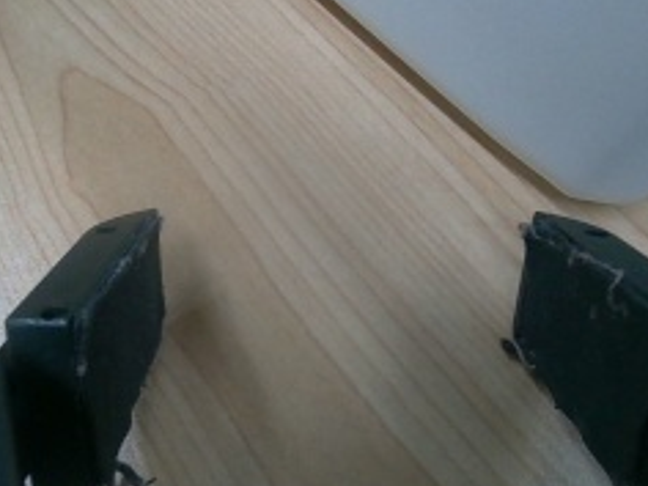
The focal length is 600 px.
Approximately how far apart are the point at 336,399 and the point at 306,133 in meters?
0.056

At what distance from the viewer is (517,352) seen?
0.351ft

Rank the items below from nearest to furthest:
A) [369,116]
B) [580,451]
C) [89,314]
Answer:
1. [89,314]
2. [580,451]
3. [369,116]

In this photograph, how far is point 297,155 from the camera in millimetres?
124

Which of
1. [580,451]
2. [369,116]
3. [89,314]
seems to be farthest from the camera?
[369,116]

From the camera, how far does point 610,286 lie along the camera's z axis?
0.245ft

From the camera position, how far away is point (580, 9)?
91mm

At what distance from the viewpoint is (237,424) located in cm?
9.8

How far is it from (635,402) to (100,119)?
0.360ft

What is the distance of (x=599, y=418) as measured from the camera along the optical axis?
78 millimetres

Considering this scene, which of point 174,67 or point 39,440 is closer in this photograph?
point 39,440

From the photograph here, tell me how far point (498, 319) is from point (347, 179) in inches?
1.55

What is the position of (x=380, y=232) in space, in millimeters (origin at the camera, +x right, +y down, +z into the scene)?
(11, -2, 117)

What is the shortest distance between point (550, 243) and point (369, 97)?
61 millimetres

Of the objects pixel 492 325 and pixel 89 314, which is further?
pixel 492 325

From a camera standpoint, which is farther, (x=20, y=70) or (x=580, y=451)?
(x=20, y=70)

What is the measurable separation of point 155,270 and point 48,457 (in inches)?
1.18

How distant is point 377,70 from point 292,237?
48 millimetres

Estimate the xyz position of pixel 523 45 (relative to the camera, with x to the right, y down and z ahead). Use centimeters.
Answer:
(3.4, -3.4, 10.3)

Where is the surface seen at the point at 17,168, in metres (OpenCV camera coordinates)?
(-0.063, -0.015, 0.119)

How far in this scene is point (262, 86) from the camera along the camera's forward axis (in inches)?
5.21

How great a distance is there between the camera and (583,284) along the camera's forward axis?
0.262 feet

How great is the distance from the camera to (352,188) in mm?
121
